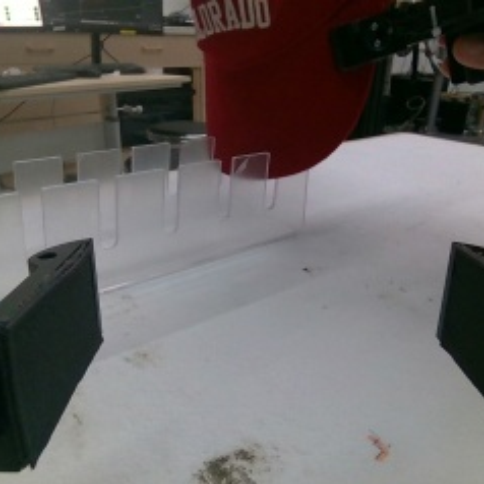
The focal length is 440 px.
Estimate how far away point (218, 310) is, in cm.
24.4
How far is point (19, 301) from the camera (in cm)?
7.3
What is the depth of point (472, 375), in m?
0.088
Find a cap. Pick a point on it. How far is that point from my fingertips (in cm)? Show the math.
Where the fingertips would meet: at (263, 273), depth ~ 11.4 cm
Cap: at (283, 100), depth ~ 28.1 cm
Forward = object depth - fingertip depth = 28.1 - 11.4 = 16.7 cm
Right of the fingertips ~ 2.7 cm
Down from the fingertips ~ -9.9 cm
Distance = sqrt(forward**2 + right**2 + down**2) = sqrt(16.7**2 + 2.7**2 + (-9.9)**2) = 19.6 cm
